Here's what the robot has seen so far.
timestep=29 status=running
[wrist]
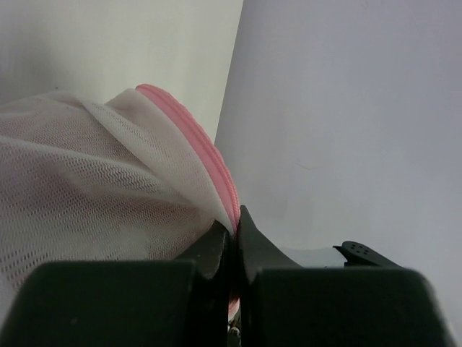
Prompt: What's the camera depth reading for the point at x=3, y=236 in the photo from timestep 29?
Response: Depth: 11.2cm.

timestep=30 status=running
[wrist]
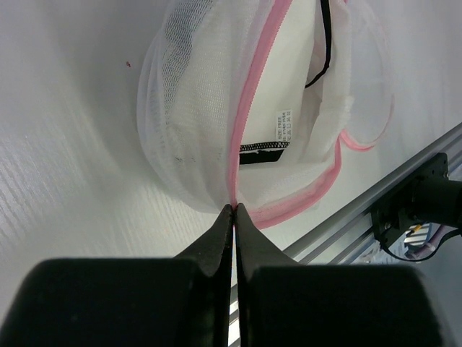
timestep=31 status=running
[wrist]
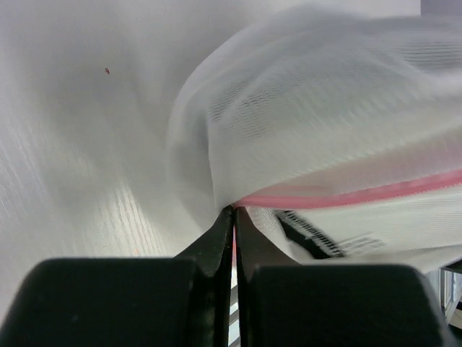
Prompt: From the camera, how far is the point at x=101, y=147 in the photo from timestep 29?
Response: Around 13.6cm.

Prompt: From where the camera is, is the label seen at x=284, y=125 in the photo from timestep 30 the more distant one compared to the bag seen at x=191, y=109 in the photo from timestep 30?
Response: Yes

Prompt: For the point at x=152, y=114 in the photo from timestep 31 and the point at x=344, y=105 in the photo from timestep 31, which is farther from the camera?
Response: I'd go with the point at x=152, y=114 in the photo from timestep 31.

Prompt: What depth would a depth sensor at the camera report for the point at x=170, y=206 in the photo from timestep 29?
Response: Estimated at 13.4cm.

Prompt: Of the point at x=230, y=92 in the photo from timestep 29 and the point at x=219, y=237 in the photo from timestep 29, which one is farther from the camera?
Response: The point at x=230, y=92 in the photo from timestep 29.

